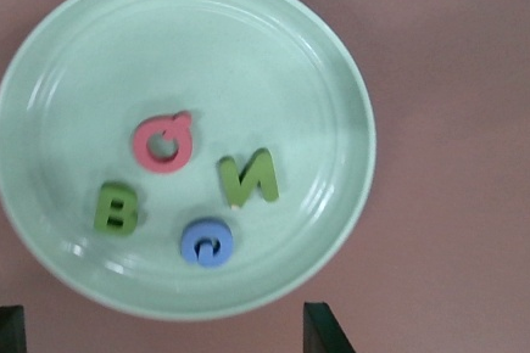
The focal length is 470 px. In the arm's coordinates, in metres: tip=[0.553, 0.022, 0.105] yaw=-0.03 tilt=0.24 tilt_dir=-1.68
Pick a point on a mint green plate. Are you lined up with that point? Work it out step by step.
Mint green plate: at (169, 31)
Where the gripper would land: (177, 176)
Gap right in the picture ≈ -0.001 m
Gap up in the picture ≈ 0.082 m
Picture right, in the arm's axes = (cos(yaw), sin(yaw)) = (cos(-0.03), sin(-0.03)) = (1.000, -0.030)
Picture up, in the arm's axes = (-sin(yaw), cos(yaw)) = (0.030, 1.000)
Move = gap right * picture right + gap up * picture up = -0.001 * (1.000, -0.030) + 0.082 * (0.030, 1.000) = (0.001, 0.082) m
Target = tip + move = (0.553, 0.022) + (0.001, 0.082) = (0.554, 0.104) m
Length of the move = sqrt(0.001^2 + 0.082^2) = 0.082 m
Lined up (within 0.02 m)? 0.082 >= 0.02, so no
